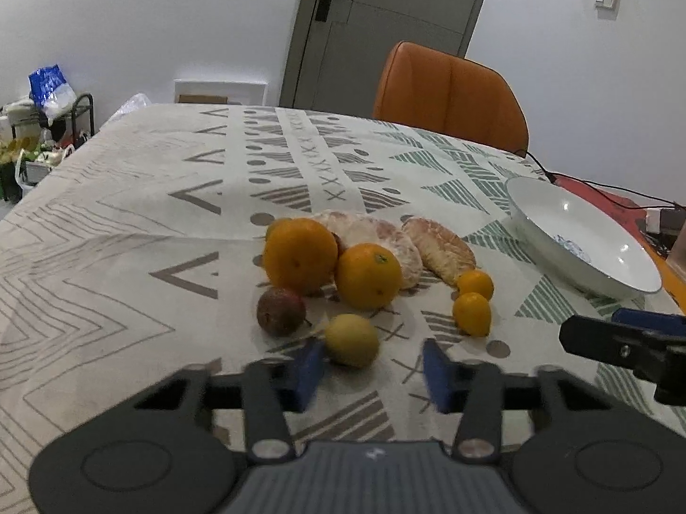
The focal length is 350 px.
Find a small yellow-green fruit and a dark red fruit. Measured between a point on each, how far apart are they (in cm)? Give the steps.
Small yellow-green fruit: at (351, 339), depth ≈ 15.9 cm
Dark red fruit: at (281, 311), depth ≈ 16.6 cm
Difference across the image ≈ 3.7 cm
Depth difference = 16.6 - 15.9 = 0.7 cm
Total distance = √(difference across the image² + depth difference²) = √(3.7² + 0.7²) = 3.8 cm
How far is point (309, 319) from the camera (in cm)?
19.0
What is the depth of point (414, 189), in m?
0.353
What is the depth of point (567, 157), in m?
1.086
